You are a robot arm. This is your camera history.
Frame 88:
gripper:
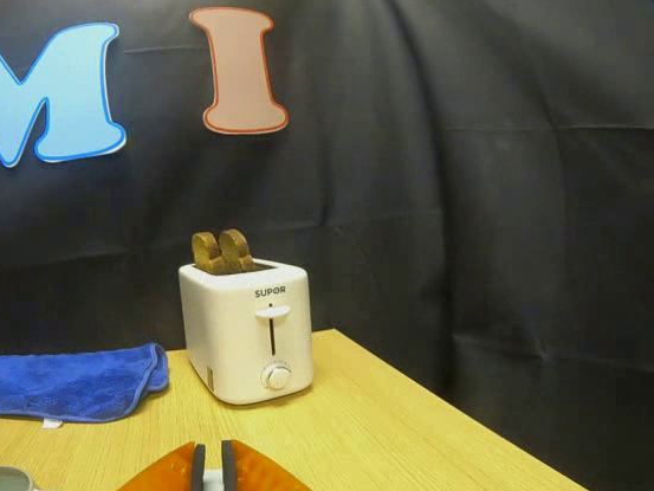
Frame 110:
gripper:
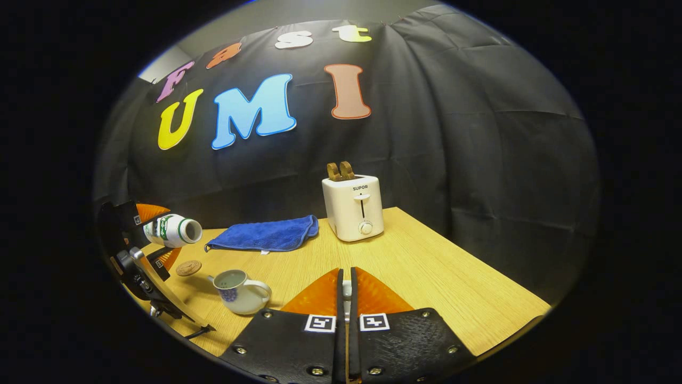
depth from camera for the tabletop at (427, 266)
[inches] about 9.7 inches
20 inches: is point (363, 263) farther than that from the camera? no
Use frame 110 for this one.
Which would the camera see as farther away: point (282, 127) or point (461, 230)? point (282, 127)
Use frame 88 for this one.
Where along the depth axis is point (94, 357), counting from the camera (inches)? about 18.0 inches
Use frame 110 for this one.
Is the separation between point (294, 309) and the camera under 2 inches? no
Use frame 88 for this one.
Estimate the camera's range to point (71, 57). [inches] about 19.5 inches
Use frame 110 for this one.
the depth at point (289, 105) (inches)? about 21.9 inches
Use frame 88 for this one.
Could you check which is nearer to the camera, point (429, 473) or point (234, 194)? point (429, 473)
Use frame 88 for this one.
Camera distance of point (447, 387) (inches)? about 23.7 inches
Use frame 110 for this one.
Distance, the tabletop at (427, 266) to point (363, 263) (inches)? about 4.8 inches
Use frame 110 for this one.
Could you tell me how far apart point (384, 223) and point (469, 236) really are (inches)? about 11.9 inches
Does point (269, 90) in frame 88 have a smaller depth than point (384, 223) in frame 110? no
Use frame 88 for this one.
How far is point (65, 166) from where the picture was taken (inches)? about 19.9 inches
